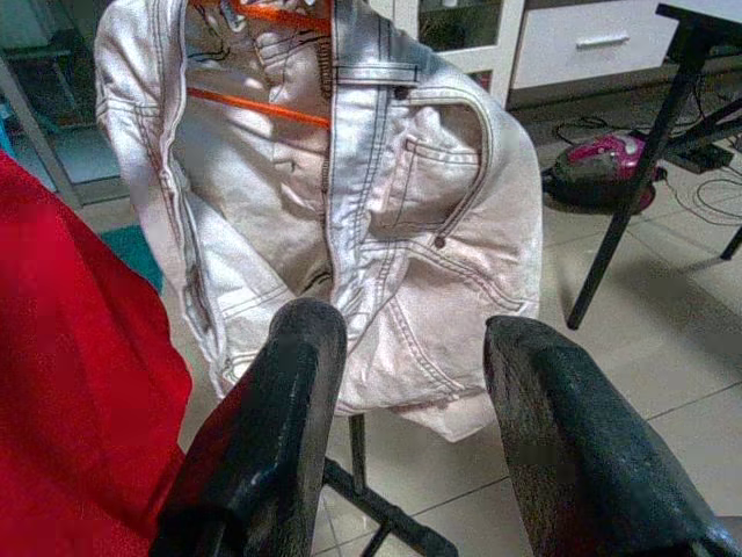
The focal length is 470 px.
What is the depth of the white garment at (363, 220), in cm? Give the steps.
Real size ≈ 30.5 cm
Edges: (140, 220), (540, 220)
Apparent size = 540 - 140 = 400 px
Depth = focal length · real size / apparent size = 470 · 30.5 / 400 = 35.8 cm
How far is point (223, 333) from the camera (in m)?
0.394
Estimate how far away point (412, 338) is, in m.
0.387
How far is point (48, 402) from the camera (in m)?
0.319
